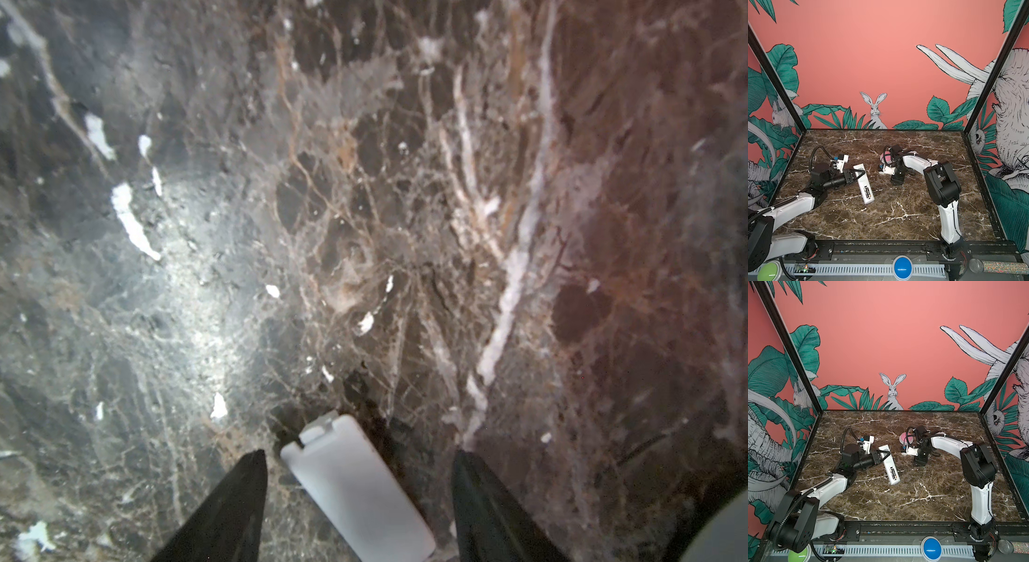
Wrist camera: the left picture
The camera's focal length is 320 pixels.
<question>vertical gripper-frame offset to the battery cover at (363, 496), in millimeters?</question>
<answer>9 mm down</answer>
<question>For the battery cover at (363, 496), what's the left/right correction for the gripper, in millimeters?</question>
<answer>3 mm right</answer>
